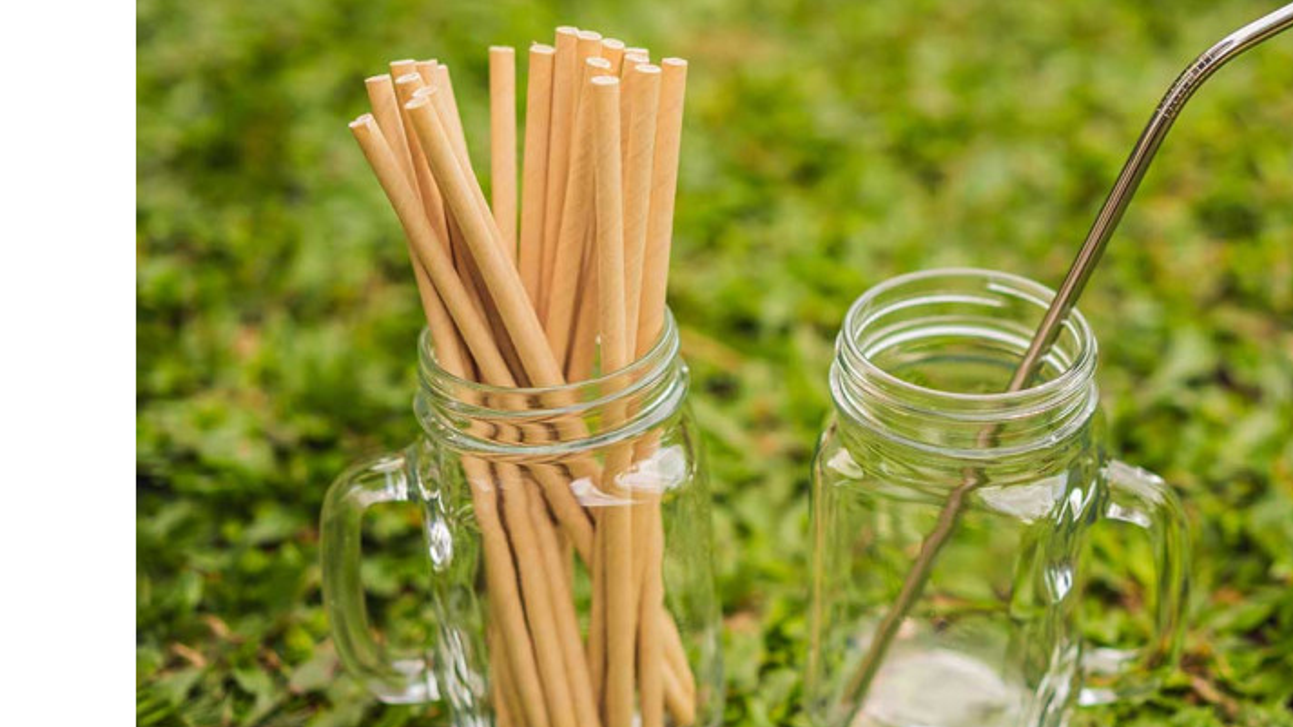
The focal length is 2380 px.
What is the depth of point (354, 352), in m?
0.837
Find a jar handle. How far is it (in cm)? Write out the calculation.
Pixel: (350, 579)
Endpoints: (352, 466), (383, 700)
Span in pixels = √((383 − 352)² + (700 − 466)²) = 236 px
Real span ≈ 6.4 cm
Depth = focal length × real span / span in pixels = 2380 × 6.4 / 236 = 64.5 cm
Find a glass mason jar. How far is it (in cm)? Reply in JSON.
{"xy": [972, 533], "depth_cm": 68.2}
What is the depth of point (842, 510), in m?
0.662
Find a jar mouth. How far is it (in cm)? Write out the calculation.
Pixel: (552, 405)
Endpoints: (419, 414), (686, 388)
Span in pixels = √((686 − 419)² + (414 − 388)²) = 268 px
Real span ≈ 6.8 cm
Depth = focal length × real span / span in pixels = 2380 × 6.8 / 268 = 60.4 cm
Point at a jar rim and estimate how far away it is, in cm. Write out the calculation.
Pixel: (559, 392)
Endpoints: (427, 385), (675, 358)
Span in pixels = √((675 − 427)² + (385 − 358)²) = 249 px
Real span ≈ 6.4 cm
Depth = focal length × real span / span in pixels = 2380 × 6.4 / 249 = 61.2 cm
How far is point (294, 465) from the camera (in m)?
0.785
